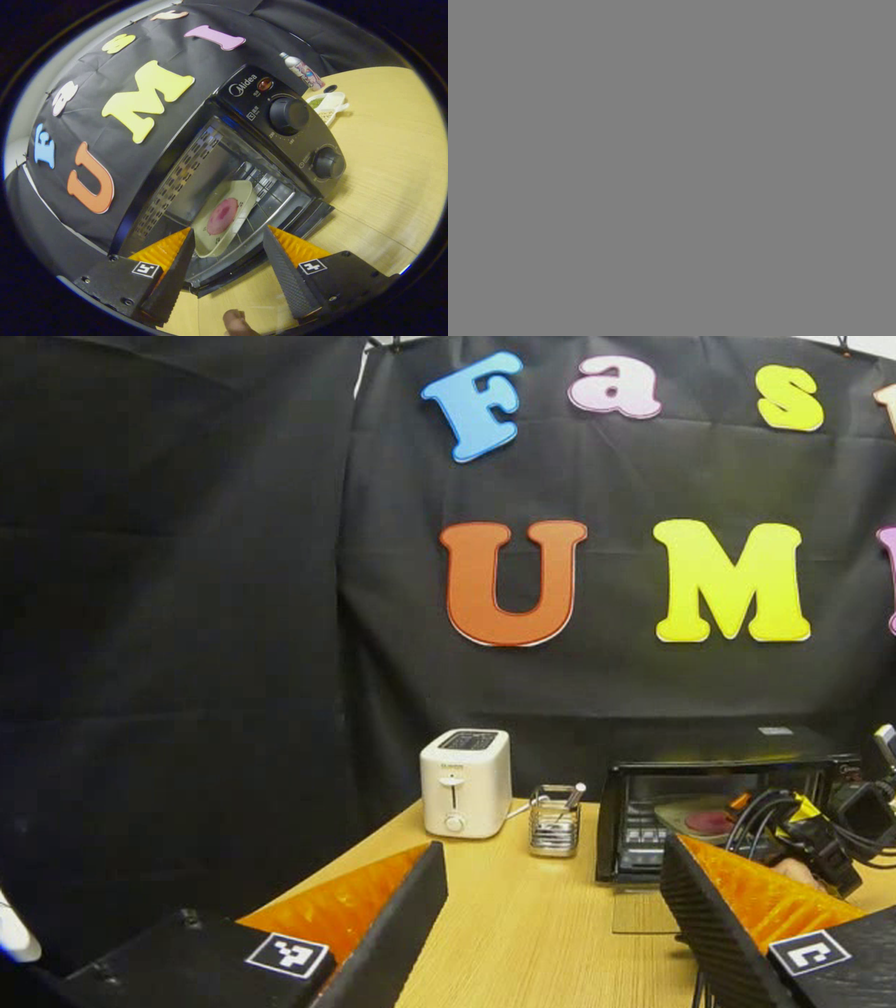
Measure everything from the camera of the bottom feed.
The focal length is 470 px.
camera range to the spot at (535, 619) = 34.5 in.
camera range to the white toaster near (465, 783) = 24.9 in.
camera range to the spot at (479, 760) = 24.6 in.
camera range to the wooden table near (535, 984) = 12.4 in.
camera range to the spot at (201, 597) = 28.2 in.
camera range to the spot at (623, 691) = 31.9 in.
